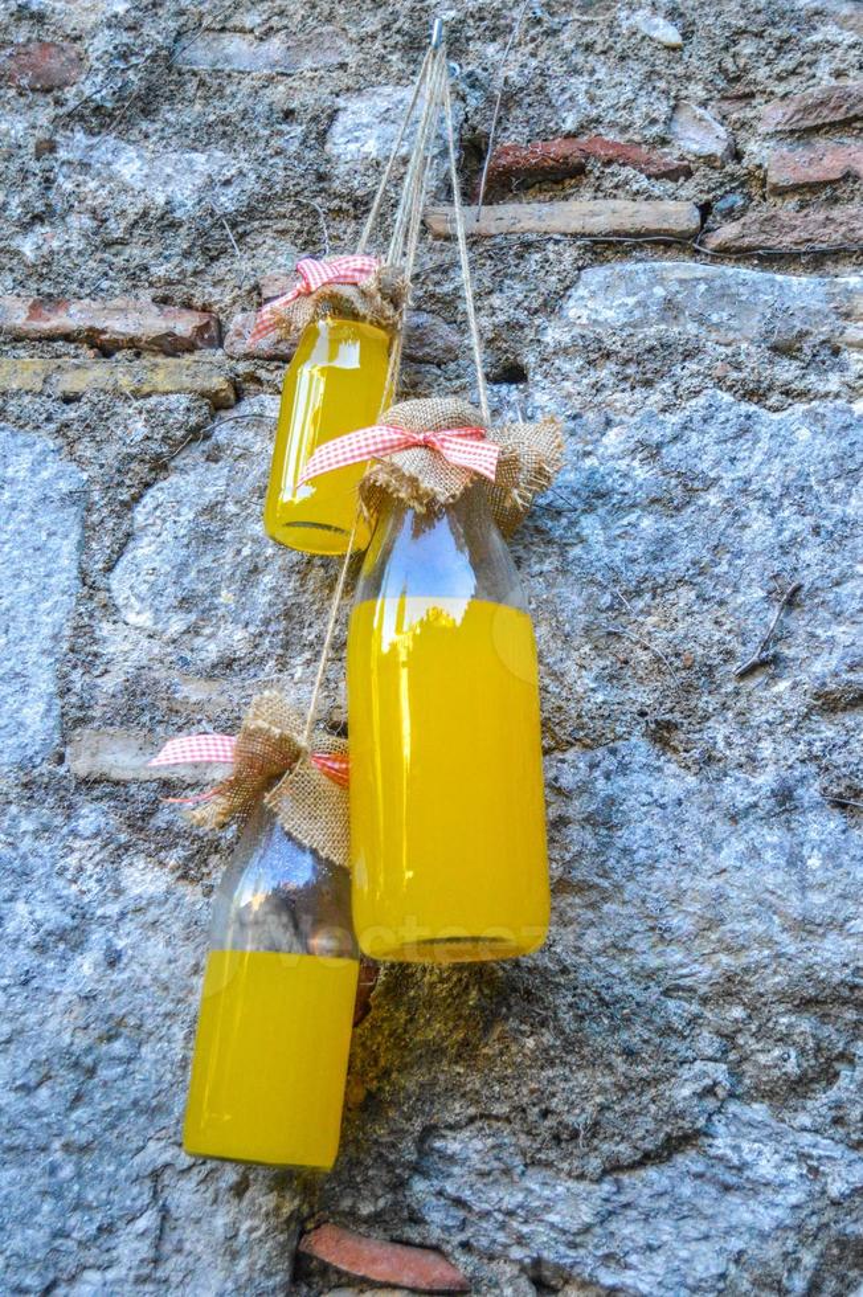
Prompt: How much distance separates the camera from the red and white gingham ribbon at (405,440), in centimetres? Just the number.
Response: 75.2

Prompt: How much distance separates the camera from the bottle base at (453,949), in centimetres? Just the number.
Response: 70.4

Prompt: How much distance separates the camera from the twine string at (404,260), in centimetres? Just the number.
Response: 89.1

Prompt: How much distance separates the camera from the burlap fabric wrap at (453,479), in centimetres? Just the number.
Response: 74.5

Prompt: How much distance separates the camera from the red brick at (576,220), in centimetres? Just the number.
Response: 88.1

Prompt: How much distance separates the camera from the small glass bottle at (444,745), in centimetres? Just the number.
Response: 70.0

